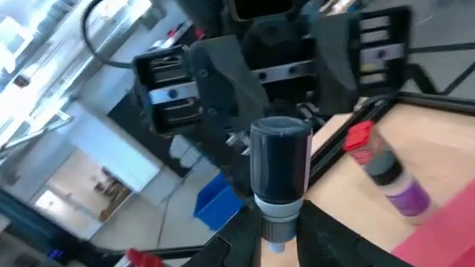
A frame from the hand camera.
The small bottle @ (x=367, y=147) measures 3.9 cm across.
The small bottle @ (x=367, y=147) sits 50.4 cm from the camera.
